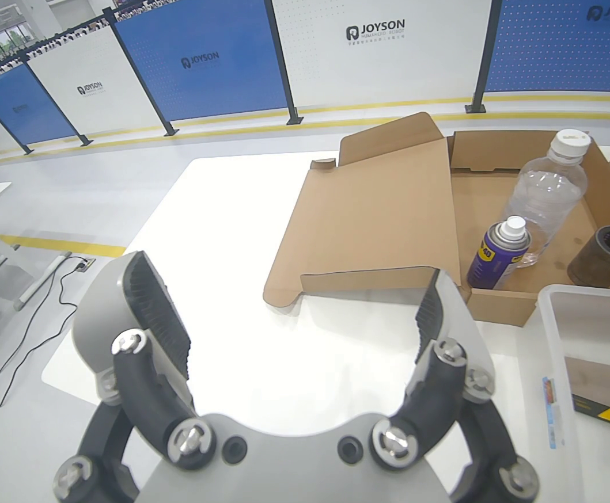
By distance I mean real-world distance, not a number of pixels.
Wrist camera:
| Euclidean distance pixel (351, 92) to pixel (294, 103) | 0.52 m |
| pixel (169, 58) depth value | 2.38 m |
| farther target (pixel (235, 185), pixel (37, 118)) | Pixel (37, 118) |
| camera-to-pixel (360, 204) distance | 0.47 m |
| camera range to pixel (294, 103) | 2.49 m |
